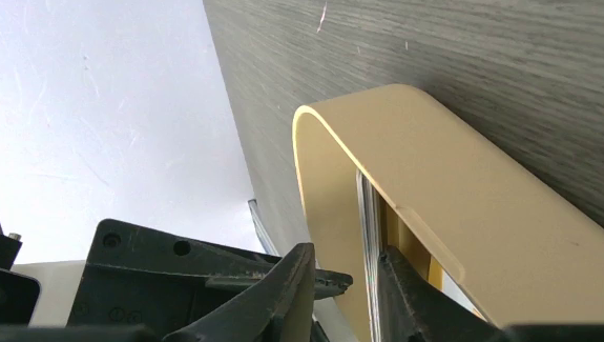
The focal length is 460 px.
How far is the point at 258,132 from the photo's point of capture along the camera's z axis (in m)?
0.518

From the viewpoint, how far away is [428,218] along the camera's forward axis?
102 millimetres

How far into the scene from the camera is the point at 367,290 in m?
0.188

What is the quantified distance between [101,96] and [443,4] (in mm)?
659

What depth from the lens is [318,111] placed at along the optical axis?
145 millimetres

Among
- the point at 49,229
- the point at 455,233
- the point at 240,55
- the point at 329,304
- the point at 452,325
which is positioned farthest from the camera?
the point at 49,229

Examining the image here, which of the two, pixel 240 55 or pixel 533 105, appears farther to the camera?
pixel 240 55

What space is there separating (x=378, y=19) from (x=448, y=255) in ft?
0.377

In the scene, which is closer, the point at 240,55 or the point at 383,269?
the point at 383,269

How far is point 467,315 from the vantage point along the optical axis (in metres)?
0.081

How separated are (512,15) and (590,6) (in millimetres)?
23

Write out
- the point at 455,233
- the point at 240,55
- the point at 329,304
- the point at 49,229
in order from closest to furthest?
the point at 455,233 → the point at 329,304 → the point at 240,55 → the point at 49,229

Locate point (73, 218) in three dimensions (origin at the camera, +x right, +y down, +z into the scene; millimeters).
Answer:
(-362, 77, 762)

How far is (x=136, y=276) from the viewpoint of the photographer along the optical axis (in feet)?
0.711

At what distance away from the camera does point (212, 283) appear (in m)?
0.206

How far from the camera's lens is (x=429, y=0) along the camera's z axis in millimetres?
143

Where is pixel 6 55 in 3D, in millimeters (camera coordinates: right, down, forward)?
(-383, -150, 645)

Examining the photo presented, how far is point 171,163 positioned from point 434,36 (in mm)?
685

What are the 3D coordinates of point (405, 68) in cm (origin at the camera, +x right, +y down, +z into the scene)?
(3.9, -3.8, 17.0)

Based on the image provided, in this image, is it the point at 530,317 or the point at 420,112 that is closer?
the point at 530,317

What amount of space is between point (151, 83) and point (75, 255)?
1.038ft

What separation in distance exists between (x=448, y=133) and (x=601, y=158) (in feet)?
0.138

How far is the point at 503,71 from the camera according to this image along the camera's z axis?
0.391 feet
